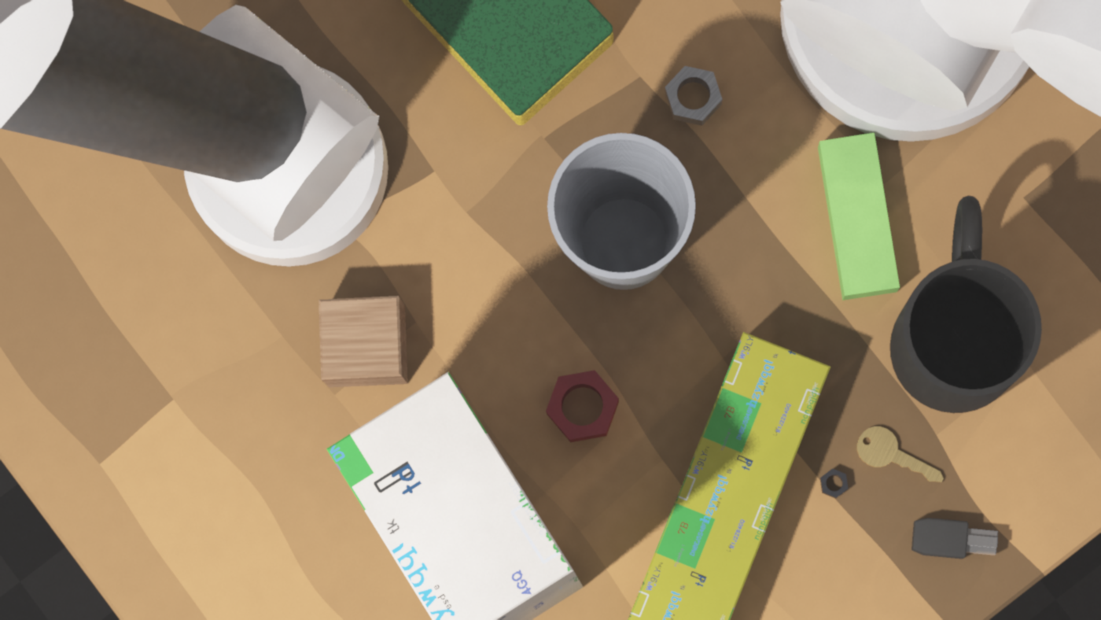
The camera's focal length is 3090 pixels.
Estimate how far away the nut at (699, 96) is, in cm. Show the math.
Actual size ~ 2.9 cm
Opposite edges: (665, 89), (721, 101)
Apparent size = sqrt((721 - 665)**2 + (101 - 89)**2) = 57 px
Depth = focal length * actual size / apparent size = 3090 * 2.9 / 57 = 157.2 cm
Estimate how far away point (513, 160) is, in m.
1.572
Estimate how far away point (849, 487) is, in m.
1.544
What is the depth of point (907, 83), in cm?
146.1
